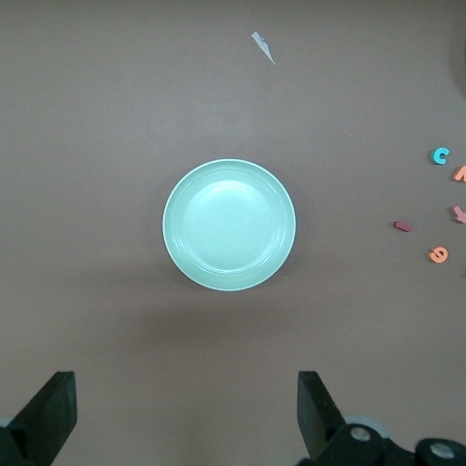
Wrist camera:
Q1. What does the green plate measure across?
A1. 7.7 inches

